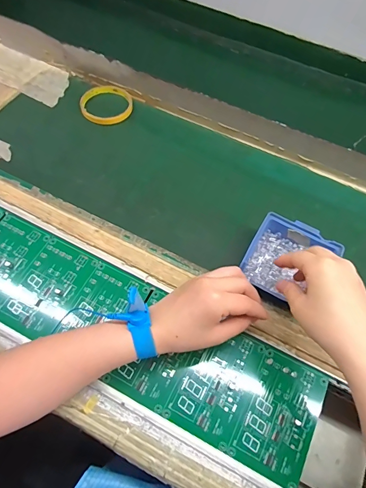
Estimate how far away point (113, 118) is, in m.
0.584
